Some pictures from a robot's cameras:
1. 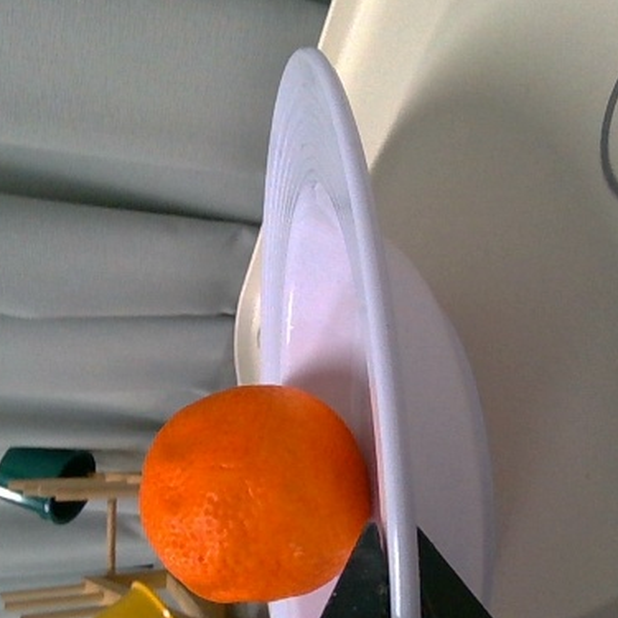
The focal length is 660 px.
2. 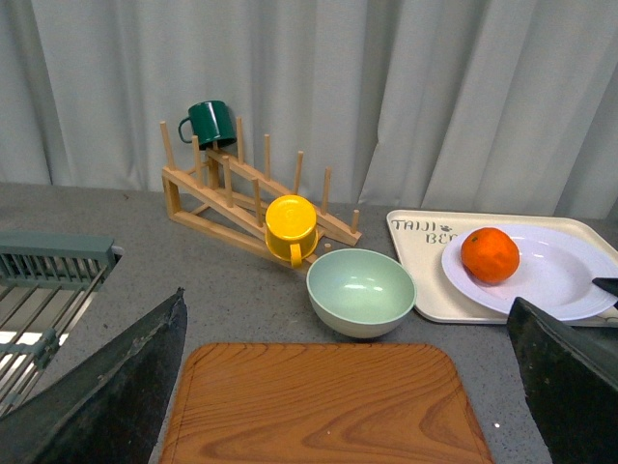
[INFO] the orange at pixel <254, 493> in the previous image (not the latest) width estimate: 55 mm
